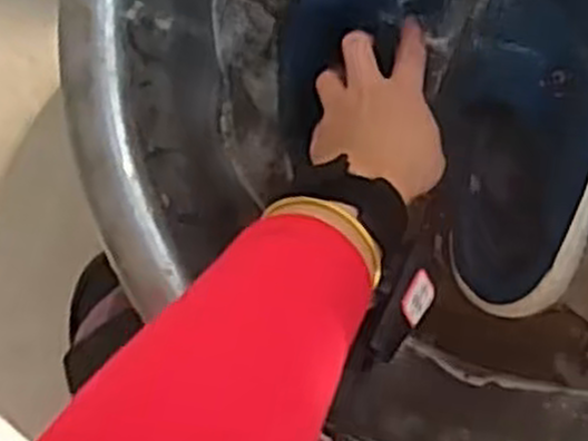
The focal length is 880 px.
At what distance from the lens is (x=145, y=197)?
0.54 metres

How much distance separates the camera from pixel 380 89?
0.54m

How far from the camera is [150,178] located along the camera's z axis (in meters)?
0.54

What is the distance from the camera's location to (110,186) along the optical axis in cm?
52.4

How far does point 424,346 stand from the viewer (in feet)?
2.01

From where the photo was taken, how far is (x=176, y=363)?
329mm

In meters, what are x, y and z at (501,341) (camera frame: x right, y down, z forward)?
(0.141, 0.083, 0.593)

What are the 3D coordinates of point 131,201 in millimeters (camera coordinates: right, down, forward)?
(-81, -13, 530)

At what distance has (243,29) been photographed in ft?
2.00

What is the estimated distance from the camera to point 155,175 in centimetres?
54.6

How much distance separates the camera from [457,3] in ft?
1.91

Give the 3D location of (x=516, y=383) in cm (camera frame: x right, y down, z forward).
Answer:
(15.2, 11.2, 59.8)
